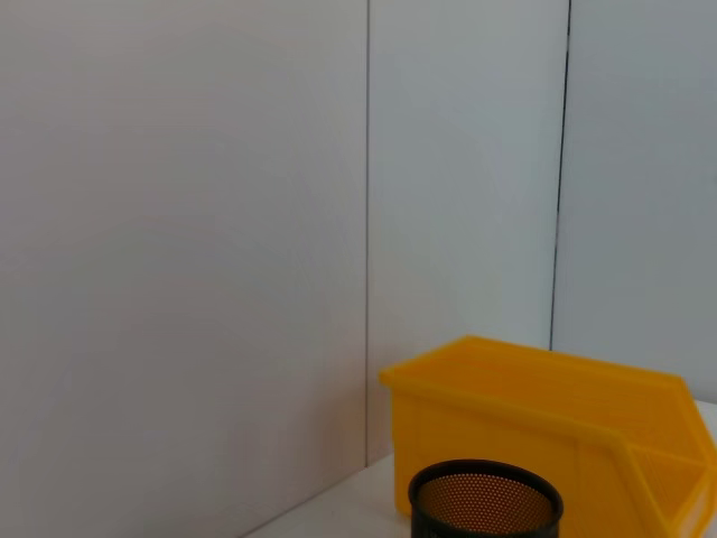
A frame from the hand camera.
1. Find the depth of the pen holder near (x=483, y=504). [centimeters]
41.1 centimeters
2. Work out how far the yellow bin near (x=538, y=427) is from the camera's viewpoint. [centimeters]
44.7 centimeters
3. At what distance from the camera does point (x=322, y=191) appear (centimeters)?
53.9 centimeters
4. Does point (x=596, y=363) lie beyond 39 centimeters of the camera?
Yep
